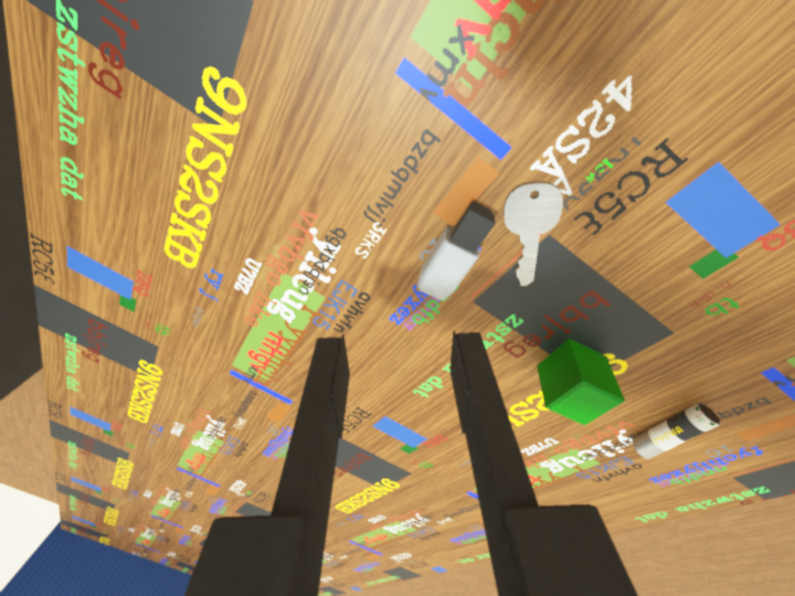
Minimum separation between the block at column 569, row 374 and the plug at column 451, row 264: 8 cm
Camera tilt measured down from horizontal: 51 deg
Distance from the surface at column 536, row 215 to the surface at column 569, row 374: 9 cm
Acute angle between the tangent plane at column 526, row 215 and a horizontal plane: 0 deg
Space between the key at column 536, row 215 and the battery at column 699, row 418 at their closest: 14 cm
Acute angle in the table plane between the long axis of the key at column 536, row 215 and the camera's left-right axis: 83 deg
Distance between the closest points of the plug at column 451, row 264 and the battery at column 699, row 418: 17 cm
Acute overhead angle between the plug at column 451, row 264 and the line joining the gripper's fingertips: 64 deg
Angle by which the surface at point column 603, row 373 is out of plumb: 0 deg
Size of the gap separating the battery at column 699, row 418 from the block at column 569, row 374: 7 cm
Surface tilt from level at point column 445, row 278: 0 deg
